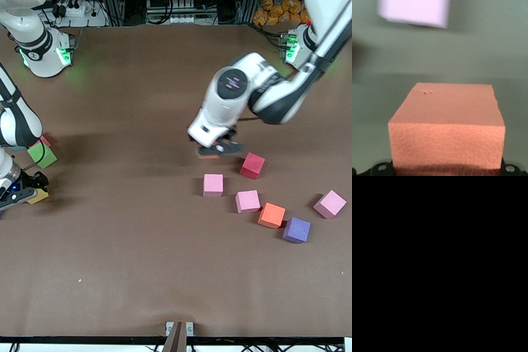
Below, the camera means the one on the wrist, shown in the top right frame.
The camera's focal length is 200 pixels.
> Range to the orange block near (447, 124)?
around 0.106 m
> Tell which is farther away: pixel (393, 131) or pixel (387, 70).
pixel (387, 70)
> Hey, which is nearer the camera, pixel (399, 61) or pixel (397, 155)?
pixel (397, 155)
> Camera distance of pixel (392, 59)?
around 0.279 m
